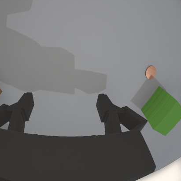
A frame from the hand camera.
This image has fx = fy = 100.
Prompt: What's the distance to the cube located at (162, 111) from the camera position, in millimeters? Just the number.
Response: 117

Prompt: What's the distance to the coin located at (150, 72) from the camera position, in millimeters? Just the number.
Response: 131

Prompt: What's the distance to point (1, 20) from the camera position, in millimeters? Just the number.
Response: 82

Prompt: What's the distance to point (52, 108) from the camera position, in millimeters? Just the number.
Response: 149

Prompt: What's the distance to point (93, 87) from the camera position, in millimeters? Just the number.
Response: 137

